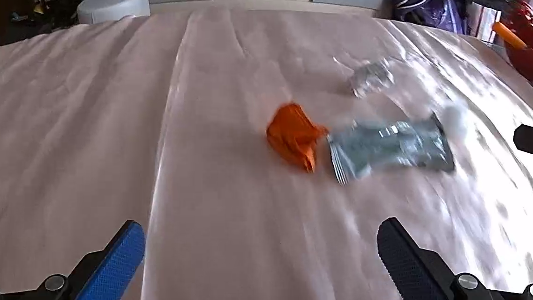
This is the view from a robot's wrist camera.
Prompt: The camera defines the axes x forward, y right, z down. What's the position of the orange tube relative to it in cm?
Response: (36.2, 43.0, -20.5)

